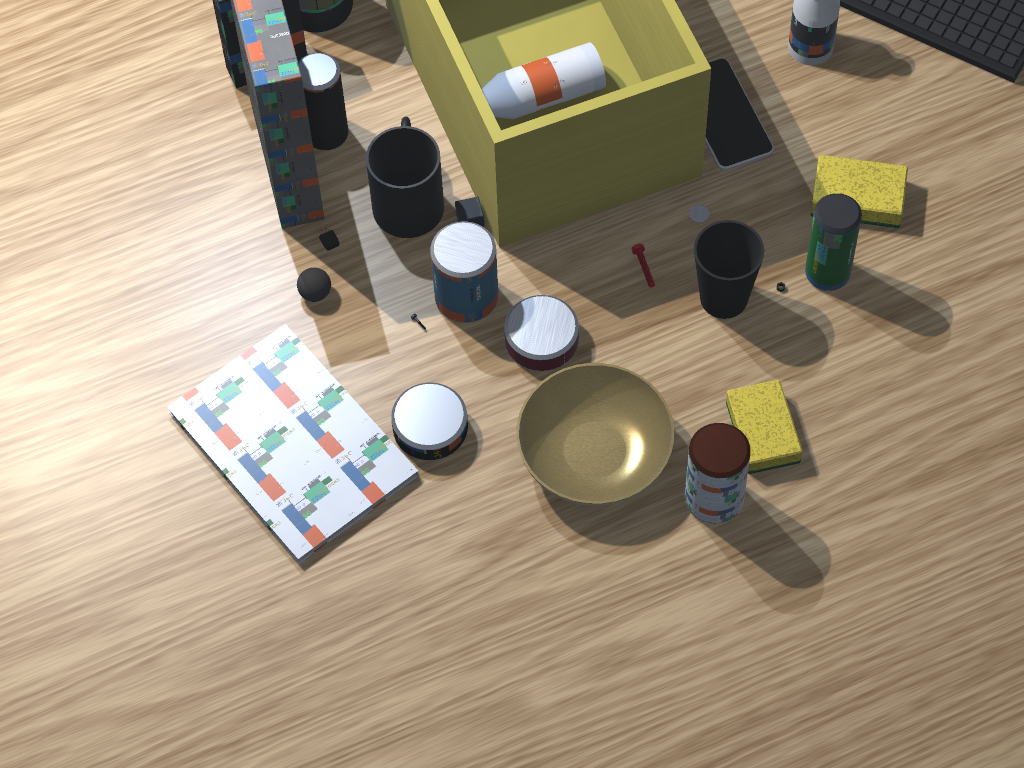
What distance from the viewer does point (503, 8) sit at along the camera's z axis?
10.227 feet

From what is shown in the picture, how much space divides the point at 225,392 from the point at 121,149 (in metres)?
0.371

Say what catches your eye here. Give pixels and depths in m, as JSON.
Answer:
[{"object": "phone", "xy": [733, 121], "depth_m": 3.025}, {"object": "plug", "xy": [328, 237], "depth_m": 2.958}]

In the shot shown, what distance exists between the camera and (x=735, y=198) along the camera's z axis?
2.983m

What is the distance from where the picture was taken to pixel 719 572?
275.5 centimetres

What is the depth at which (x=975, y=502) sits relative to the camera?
9.149 ft

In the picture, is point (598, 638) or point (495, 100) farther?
point (495, 100)

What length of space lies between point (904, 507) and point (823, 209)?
1.128 ft

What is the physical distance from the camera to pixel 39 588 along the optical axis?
2763 mm

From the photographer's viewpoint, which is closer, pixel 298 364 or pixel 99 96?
pixel 298 364

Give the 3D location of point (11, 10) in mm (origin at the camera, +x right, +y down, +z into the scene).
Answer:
(-623, -465, 3135)

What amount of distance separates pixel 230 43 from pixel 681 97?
1.821 feet

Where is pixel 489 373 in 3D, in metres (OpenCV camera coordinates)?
(-0.026, -0.012, 2.878)

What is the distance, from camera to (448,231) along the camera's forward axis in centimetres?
284.0

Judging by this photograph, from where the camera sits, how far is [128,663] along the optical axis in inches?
107.03

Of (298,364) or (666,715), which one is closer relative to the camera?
(666,715)

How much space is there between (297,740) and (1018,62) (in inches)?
47.22

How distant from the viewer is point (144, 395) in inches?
113.14
